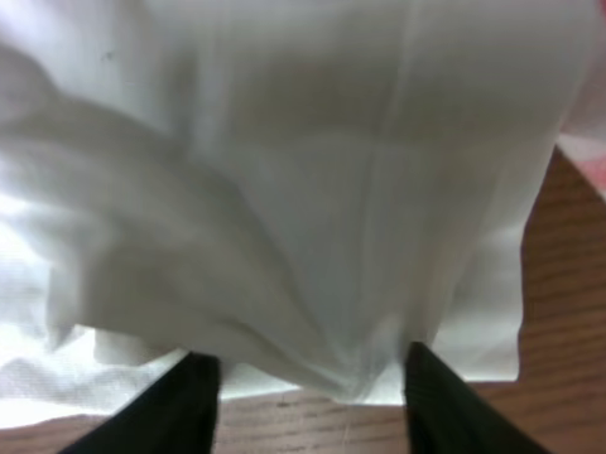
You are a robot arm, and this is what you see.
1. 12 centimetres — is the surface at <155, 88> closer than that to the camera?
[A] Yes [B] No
A
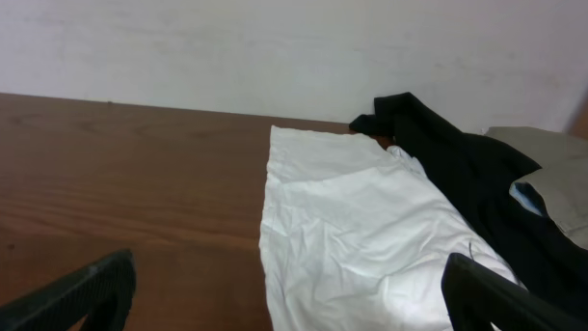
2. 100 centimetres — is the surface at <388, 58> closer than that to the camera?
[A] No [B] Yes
B
